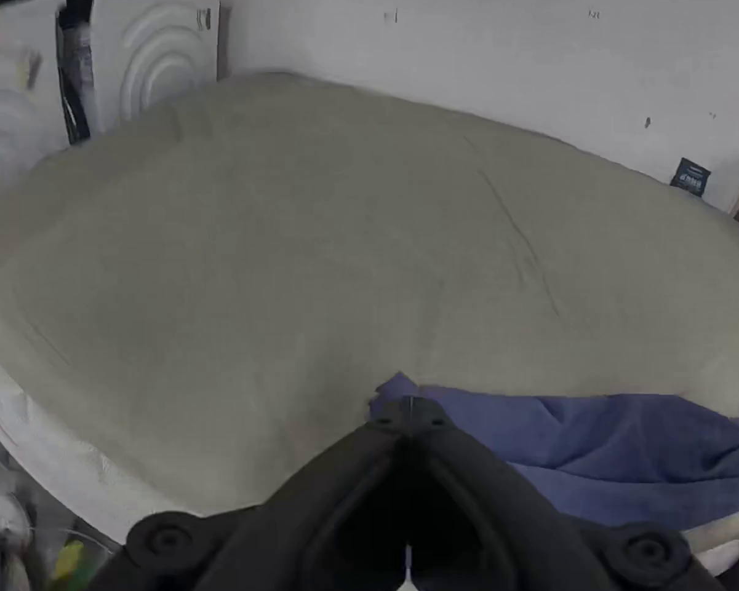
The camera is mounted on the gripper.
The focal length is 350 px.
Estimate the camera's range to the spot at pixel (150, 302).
302 mm
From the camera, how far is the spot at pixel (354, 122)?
726 mm
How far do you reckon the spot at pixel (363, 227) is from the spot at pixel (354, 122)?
432 mm
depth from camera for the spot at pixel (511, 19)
789 mm
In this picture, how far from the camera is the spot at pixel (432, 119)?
857 mm
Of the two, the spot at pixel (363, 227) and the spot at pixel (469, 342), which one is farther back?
the spot at pixel (363, 227)
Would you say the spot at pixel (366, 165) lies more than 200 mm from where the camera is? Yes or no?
yes
